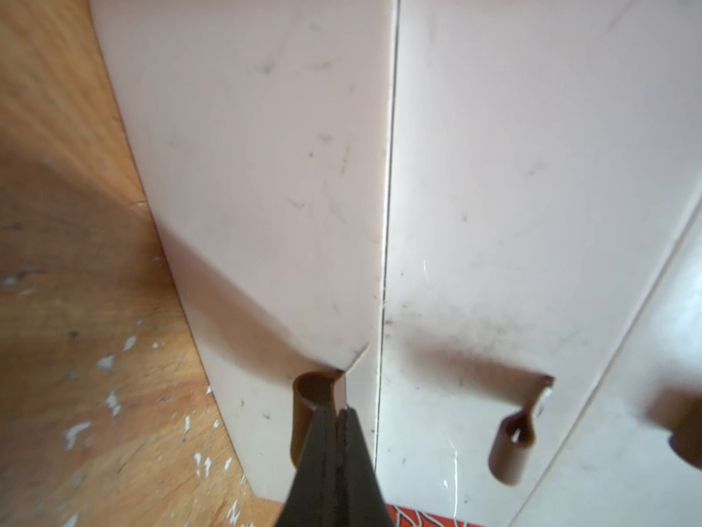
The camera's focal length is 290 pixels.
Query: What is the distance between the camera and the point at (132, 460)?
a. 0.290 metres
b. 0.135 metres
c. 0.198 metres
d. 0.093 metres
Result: d
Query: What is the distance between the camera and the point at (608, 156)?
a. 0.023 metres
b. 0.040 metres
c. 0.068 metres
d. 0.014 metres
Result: c
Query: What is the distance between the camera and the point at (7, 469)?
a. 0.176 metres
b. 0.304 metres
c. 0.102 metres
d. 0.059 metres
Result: d
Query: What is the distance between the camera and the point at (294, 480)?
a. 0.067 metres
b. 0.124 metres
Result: a
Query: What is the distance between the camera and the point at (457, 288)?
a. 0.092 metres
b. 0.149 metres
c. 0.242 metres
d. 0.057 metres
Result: a
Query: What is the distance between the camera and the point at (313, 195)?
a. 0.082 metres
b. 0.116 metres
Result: a
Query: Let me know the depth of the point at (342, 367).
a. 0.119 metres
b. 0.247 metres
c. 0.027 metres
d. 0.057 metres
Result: a
